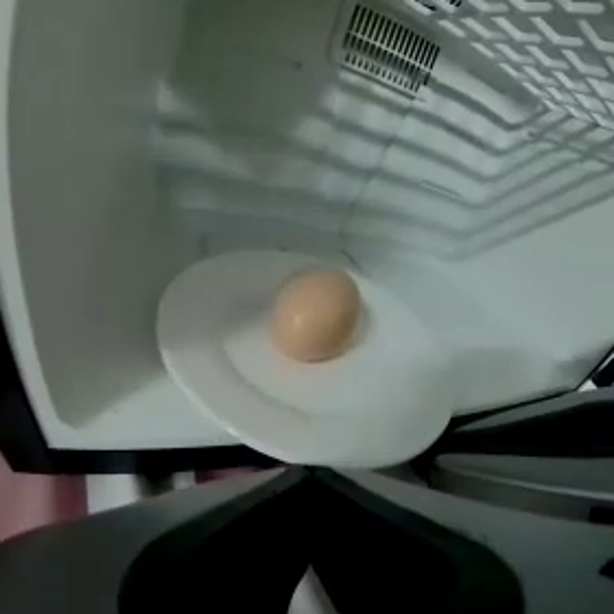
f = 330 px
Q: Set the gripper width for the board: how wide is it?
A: board not visible
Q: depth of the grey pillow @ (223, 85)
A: not in view
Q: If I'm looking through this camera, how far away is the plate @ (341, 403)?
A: 0.143 m
